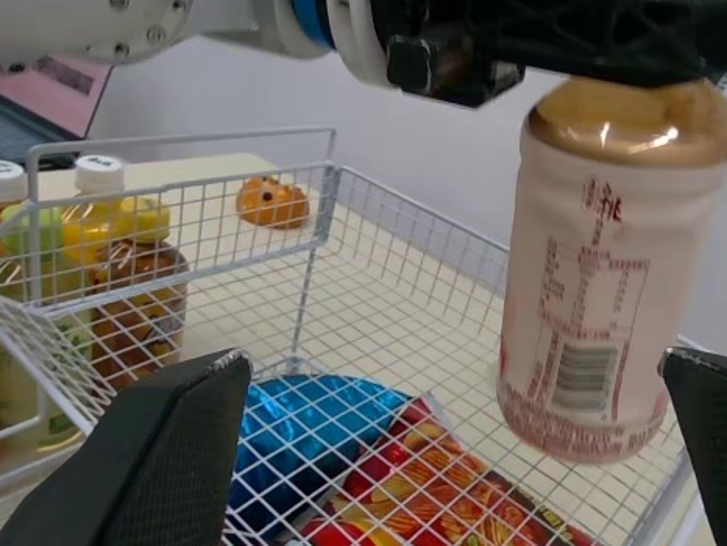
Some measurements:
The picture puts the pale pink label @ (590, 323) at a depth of 16.9 cm.
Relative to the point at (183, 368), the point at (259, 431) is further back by 23.8 cm.
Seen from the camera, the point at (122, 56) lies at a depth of 20.0 cm.
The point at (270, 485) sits 29.6 cm from the camera.
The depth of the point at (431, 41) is 15.9 cm.
